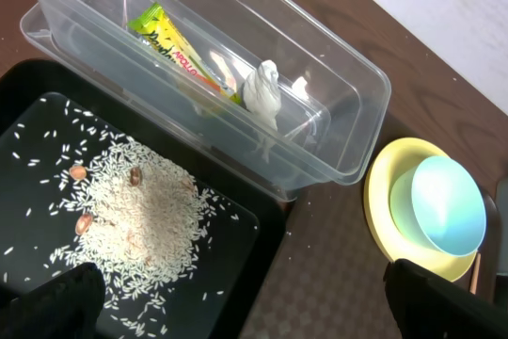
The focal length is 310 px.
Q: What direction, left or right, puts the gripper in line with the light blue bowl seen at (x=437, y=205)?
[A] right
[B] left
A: [A] right
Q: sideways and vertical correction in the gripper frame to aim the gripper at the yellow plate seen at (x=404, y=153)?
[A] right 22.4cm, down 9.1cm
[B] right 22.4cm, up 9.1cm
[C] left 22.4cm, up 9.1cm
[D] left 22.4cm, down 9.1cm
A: [A] right 22.4cm, down 9.1cm
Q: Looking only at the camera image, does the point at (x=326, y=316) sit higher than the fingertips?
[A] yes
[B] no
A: [B] no
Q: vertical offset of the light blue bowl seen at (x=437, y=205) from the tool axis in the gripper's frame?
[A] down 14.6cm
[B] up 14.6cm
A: [A] down 14.6cm
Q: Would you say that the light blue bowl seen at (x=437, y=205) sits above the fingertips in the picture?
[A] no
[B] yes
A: [B] yes
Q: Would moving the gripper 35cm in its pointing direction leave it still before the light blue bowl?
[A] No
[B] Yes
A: [A] No
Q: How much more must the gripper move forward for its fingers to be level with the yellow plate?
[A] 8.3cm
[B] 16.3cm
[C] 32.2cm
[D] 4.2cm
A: [C] 32.2cm
